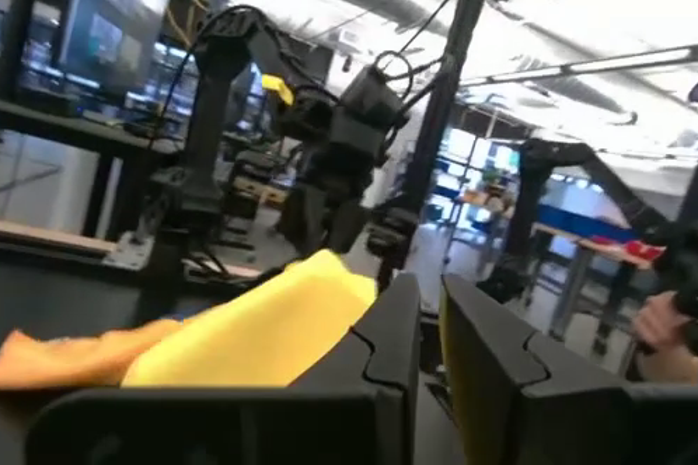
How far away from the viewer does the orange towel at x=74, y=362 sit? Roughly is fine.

about 38 cm

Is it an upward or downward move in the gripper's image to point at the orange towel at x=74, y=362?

down

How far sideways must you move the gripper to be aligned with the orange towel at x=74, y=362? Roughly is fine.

left: 28 cm

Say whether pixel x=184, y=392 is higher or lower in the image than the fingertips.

lower

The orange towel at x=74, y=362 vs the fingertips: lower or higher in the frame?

lower

